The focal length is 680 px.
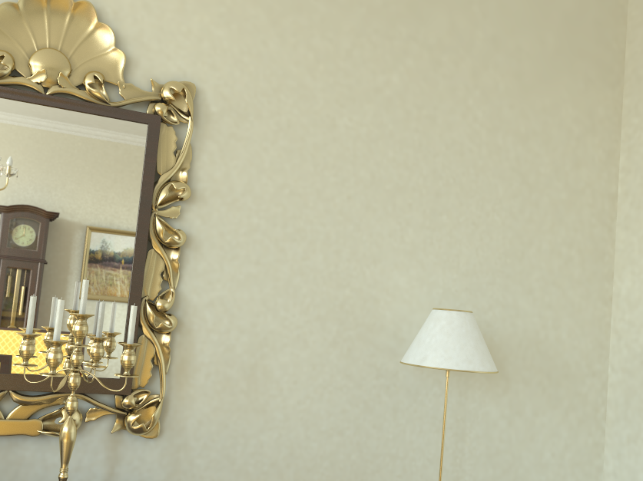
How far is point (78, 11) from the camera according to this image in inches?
98.8

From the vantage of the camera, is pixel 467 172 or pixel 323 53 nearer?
pixel 323 53

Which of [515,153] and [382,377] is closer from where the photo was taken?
[382,377]

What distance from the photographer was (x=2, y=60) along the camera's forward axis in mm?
2356

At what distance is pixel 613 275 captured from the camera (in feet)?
11.3

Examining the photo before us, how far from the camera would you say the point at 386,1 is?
305cm

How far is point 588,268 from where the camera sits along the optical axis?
3.40 metres

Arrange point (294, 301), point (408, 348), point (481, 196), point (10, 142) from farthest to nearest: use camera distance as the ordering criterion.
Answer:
point (481, 196) > point (408, 348) > point (294, 301) > point (10, 142)

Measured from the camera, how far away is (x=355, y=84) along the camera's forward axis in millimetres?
2962

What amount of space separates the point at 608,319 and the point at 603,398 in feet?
1.29

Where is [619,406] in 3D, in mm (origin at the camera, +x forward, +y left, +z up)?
(3316, -1444, -805)

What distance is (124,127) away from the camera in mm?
2520

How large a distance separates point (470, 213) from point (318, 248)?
2.55ft

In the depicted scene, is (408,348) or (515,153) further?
(515,153)

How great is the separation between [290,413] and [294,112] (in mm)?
1238

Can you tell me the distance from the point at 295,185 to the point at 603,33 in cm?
189

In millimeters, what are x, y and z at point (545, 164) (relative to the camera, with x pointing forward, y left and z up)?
(3333, -1081, 367)

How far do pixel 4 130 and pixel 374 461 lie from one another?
1.95 meters

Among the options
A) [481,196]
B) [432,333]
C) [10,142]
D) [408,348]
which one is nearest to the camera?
[10,142]

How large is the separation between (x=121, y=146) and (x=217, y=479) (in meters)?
1.32

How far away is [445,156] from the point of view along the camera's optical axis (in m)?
3.12

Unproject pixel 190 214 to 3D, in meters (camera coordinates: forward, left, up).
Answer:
(2.64, 0.51, 0.10)

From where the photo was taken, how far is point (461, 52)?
319 centimetres
